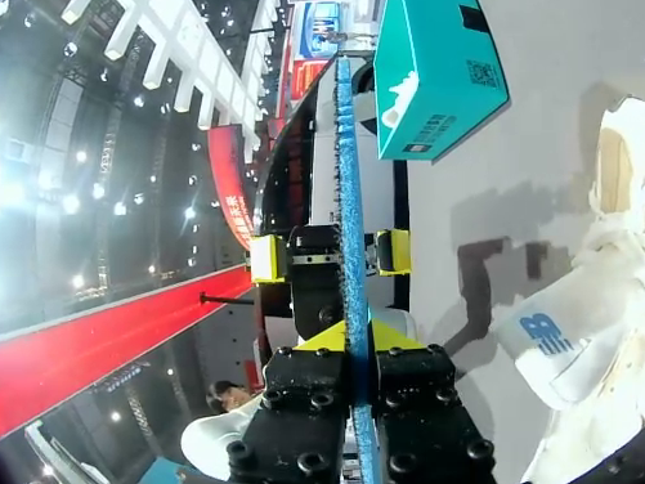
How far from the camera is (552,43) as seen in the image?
0.154 m

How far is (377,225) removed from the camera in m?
2.537

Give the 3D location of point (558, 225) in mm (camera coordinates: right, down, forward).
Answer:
(254, -13, 214)

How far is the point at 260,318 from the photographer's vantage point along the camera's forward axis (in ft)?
8.974

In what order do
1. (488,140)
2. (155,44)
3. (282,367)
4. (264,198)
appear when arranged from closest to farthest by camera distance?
(282,367) < (488,140) < (264,198) < (155,44)

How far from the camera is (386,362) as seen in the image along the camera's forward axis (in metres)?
0.083

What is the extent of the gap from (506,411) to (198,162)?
7.221 m

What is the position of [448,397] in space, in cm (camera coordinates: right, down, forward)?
(3.7, 4.9, 6.8)

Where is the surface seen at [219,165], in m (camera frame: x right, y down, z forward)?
(-2.622, -1.858, 6.313)

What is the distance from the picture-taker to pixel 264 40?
6.357 m

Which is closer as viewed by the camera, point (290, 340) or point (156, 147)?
point (290, 340)

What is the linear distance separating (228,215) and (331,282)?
263.12 inches

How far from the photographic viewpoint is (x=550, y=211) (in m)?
0.227

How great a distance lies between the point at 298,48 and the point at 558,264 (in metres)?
7.661

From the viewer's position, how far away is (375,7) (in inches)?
152.50

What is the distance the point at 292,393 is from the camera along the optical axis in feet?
0.247

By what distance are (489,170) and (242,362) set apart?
23.445ft

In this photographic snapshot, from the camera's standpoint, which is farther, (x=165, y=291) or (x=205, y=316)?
(x=205, y=316)

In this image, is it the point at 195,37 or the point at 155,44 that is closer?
the point at 155,44

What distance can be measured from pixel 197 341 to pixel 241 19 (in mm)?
9249

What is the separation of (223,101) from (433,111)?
25.788 feet

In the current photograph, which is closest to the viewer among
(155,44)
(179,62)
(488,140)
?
(488,140)

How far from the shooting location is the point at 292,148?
101.66 inches
